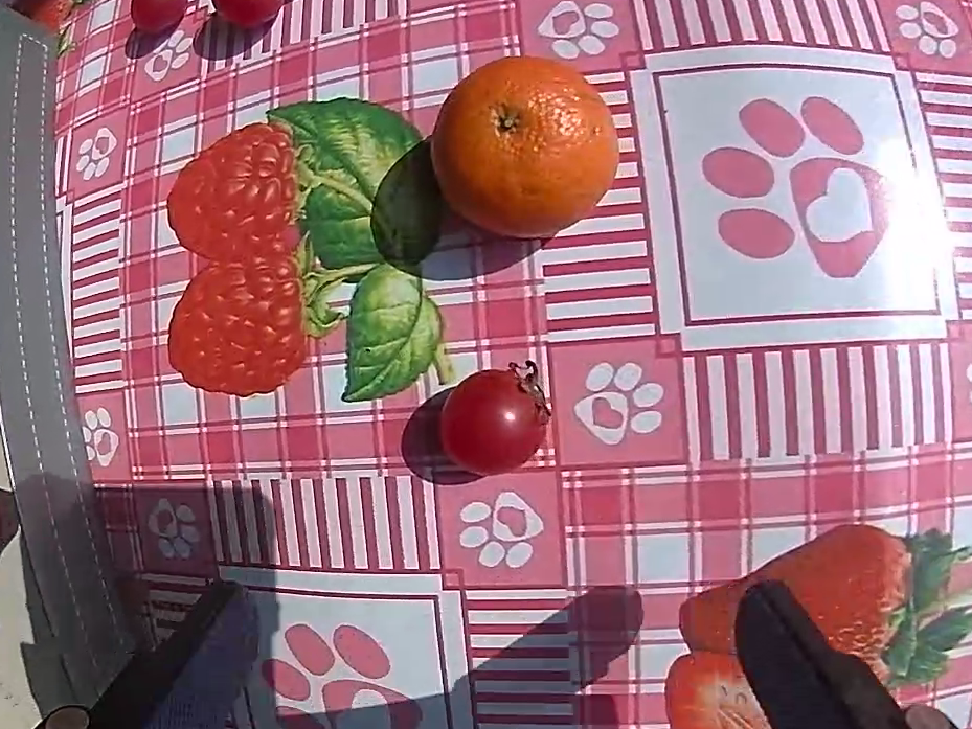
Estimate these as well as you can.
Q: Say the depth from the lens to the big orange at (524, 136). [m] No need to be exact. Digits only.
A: 0.11
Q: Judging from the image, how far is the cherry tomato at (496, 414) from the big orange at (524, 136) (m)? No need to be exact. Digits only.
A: 0.06
